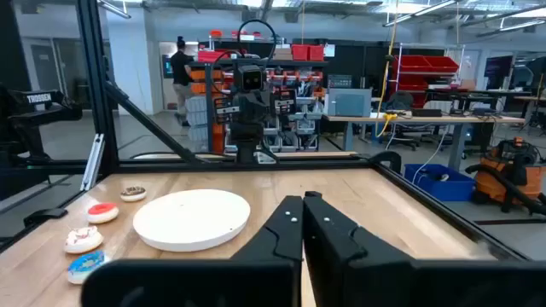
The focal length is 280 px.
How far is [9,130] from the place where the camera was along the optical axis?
635 millimetres

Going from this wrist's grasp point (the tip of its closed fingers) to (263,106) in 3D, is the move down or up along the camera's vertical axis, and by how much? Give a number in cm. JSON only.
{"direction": "up", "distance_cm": 11.6}

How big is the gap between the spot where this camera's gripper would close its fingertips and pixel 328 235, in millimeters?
39

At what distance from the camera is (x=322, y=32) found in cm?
387.1

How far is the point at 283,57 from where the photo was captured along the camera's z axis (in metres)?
2.061

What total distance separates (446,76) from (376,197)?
12.139 ft

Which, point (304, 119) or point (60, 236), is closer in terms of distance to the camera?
point (60, 236)

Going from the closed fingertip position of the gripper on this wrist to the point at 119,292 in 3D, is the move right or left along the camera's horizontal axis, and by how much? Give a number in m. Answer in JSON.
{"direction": "left", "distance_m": 0.031}

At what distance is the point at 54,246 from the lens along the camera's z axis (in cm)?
41.1

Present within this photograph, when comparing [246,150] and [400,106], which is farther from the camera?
[400,106]

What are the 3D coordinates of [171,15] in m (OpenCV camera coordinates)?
(-1.607, -2.183, 4.317)

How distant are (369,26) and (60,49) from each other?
448.0 centimetres

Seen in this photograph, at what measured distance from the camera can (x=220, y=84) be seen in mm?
2186

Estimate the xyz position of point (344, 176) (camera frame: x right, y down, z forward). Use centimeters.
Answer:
(18.1, 5.8, 70.9)

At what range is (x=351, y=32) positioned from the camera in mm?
3852

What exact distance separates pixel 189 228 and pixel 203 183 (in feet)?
0.690

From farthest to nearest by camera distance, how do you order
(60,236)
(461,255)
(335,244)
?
(60,236) → (461,255) → (335,244)

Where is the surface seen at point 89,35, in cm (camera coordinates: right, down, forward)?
(-41.3, -26.6, 61.0)

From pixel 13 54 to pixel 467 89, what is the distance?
4.330m

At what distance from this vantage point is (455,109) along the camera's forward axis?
2.539 metres

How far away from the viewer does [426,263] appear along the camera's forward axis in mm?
36

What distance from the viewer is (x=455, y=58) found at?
3.885 m

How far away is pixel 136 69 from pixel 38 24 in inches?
50.20

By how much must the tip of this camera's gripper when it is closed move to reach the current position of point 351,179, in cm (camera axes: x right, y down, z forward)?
(18.6, 4.5, 58.7)

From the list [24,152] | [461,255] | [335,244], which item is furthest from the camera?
[24,152]

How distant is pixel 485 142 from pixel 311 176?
3565 mm

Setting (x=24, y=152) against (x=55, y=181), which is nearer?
(x=24, y=152)
